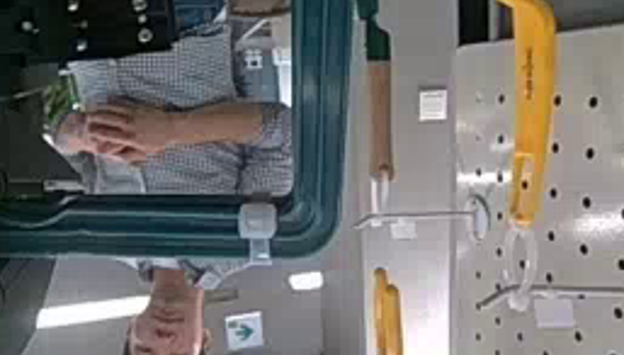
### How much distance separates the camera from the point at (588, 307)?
317 millimetres.

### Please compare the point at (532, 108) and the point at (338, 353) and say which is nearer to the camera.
The point at (532, 108).

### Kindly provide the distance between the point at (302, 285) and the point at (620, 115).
3525 millimetres.

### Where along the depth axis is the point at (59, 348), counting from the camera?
3158 millimetres.

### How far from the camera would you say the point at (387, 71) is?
387 millimetres.

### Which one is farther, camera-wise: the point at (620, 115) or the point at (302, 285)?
The point at (302, 285).

